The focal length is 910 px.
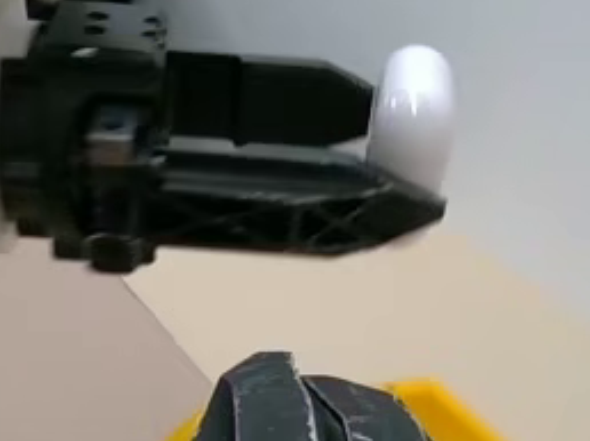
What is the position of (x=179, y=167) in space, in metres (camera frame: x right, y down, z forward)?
(-0.028, -0.013, 0.224)

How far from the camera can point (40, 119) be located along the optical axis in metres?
0.22

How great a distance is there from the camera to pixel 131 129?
21.8 centimetres

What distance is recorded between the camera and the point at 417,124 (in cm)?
22.3

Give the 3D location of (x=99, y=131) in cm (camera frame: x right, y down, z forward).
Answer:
(-4.7, -2.1, 21.8)

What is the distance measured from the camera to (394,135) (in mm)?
225

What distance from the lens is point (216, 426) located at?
7.6 centimetres

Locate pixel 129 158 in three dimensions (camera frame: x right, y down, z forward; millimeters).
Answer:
(-40, -14, 218)

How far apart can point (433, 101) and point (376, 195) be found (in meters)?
0.03

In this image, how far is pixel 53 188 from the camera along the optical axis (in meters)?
0.22

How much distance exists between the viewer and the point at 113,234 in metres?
0.23

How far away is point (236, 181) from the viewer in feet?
0.73

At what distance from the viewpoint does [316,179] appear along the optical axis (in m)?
0.22
